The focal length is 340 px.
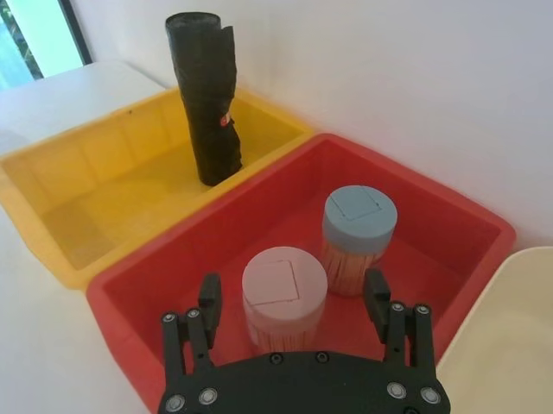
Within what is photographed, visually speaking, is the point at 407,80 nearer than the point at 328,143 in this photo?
Yes

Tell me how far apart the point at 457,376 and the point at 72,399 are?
0.873 feet

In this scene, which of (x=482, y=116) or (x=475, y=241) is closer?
(x=482, y=116)

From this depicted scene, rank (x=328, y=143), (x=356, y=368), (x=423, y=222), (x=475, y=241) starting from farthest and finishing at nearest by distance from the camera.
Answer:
(x=328, y=143) → (x=423, y=222) → (x=475, y=241) → (x=356, y=368)

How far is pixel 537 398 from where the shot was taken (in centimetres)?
22.9

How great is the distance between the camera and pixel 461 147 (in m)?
0.258

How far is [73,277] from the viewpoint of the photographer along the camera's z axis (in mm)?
215

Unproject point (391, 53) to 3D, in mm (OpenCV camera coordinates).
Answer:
(88, -117, 259)

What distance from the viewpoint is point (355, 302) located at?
0.276 metres

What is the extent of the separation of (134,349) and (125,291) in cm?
5.3

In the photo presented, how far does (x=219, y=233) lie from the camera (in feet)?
0.887

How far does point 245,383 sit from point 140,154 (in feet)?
1.113

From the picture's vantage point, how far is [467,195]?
0.274 metres

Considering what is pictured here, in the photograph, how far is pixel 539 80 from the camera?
20.3 centimetres

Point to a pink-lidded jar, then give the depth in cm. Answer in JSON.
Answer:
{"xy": [284, 282], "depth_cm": 19.7}

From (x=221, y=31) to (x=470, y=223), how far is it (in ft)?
0.784

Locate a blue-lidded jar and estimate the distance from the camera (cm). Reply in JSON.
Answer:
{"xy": [358, 216], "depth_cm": 23.2}

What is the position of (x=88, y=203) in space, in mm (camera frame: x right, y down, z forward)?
(-197, -3, 354)

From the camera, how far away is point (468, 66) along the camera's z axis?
22.6 centimetres
